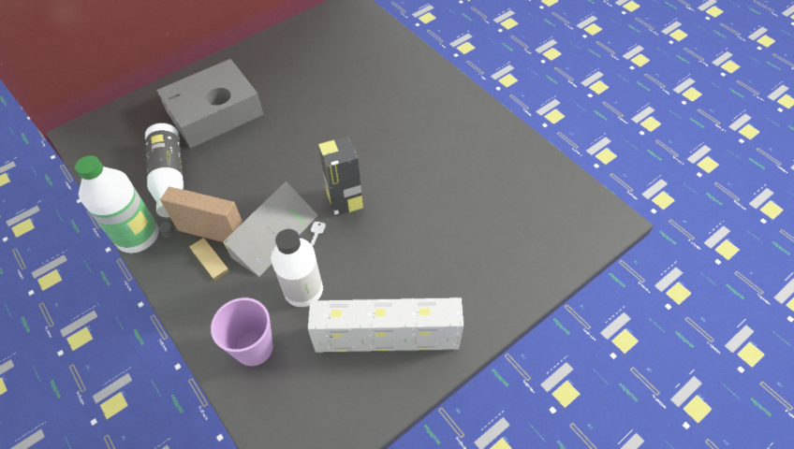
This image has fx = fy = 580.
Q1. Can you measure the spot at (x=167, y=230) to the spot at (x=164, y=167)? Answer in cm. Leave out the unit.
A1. 10.0

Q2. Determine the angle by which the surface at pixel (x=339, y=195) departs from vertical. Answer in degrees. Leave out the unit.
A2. 0

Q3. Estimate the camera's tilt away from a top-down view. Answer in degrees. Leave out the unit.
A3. 34

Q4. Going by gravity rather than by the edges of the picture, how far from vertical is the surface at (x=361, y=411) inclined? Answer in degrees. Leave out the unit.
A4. 90

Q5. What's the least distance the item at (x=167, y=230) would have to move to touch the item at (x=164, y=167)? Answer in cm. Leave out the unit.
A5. 1.1

